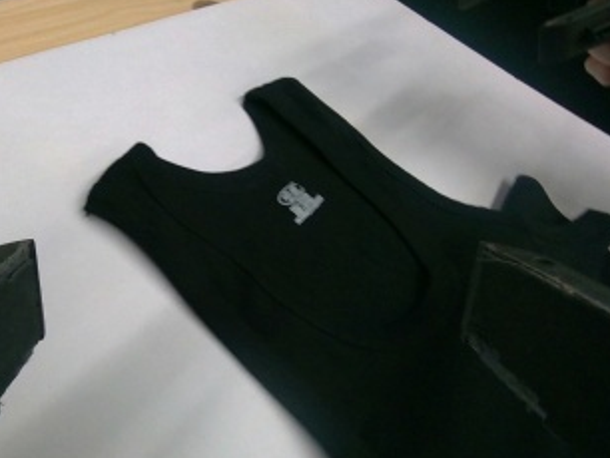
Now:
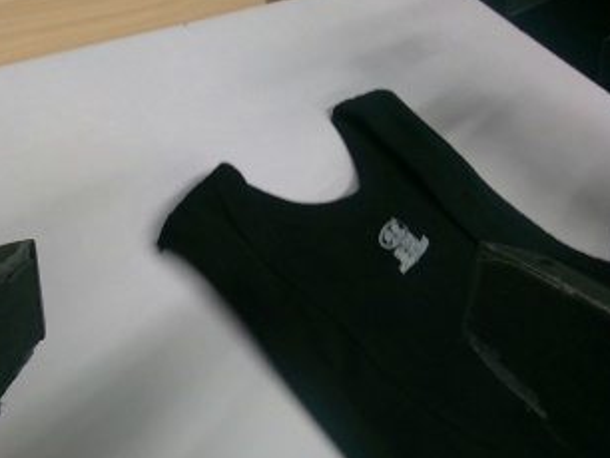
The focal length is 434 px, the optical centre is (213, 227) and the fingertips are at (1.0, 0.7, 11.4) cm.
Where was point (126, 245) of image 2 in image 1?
[58, 212]
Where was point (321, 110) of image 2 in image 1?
[234, 98]
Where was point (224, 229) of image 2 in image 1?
[140, 195]
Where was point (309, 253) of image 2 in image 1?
[215, 211]
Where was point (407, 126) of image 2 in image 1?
[308, 107]
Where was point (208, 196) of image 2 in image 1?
[125, 169]
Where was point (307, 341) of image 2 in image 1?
[211, 278]
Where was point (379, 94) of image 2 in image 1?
[284, 81]
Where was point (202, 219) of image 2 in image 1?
[121, 188]
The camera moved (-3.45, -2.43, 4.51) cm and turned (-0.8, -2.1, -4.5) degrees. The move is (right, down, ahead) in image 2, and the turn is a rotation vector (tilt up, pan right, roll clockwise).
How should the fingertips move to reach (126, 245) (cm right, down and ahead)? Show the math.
In image 1: (58, 212)
Lens distortion: small
With the camera's turn undone = (58, 212) rotated by (0.8, 2.1, 4.5) degrees = (77, 195)
Parallax in y = 195 - 245 = -50 px
Pixels from centre = 195 - 227 = -32 px
Depth = (focal length · move down - pixels from centre · move ahead) / parallax = (434 · (-2.43) - (-32) · 4.51) / (-50) = (-1054.62 - (-144.32)) / (-50) = -910.3 / (-50) = 18.2 cm
Right of the camera = (x - centre x) · depth / focal length = (126 - 213) · 18.2 / 434 = -3.6 cm
Down from the camera = (y - centre y) · depth / focal length = (245 - 227) · 18.2 / 434 = 0.8 cm
From the fingertips = (right, down, depth) - fingertips = (-3.6, 0.8, 18.2) - (1.0, 0.7, 11.4) = (-4.6, 0.1, 6.8) cm
Between the fingers? no
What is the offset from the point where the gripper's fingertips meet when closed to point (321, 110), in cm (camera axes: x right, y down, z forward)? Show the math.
In image 1: (234, 98)
Lens distortion: small
With the camera's turn undone = (234, 98) rotated by (0.8, 2.1, 4.5) degrees = (260, 94)
Parallax in x = 260 - 321 = -61 px
Pixels from centre = 260 - 213 = 47 px
Depth = (focal length · move right - pixels from centre · move ahead) / parallax = (434 · (-3.45) - 47 · 4.51) / (-61) = (-1497.3 - 211.97) / (-61) = -1709.27 / (-61) = 28.0 cm
Right of the camera = (x - centre x) · depth / focal length = (321 - 213) · 28.0 / 434 = 7.0 cm
Down from the camera = (y - centre y) · depth / focal length = (110 - 227) · 28.0 / 434 = -7.5 cm
From the fingertips = (right, down, depth) - fingertips = (7.0, -7.5, 28.0) - (1.0, 0.7, 11.4) = (6.0, -8.2, 16.6) cm
Between the fingers? no
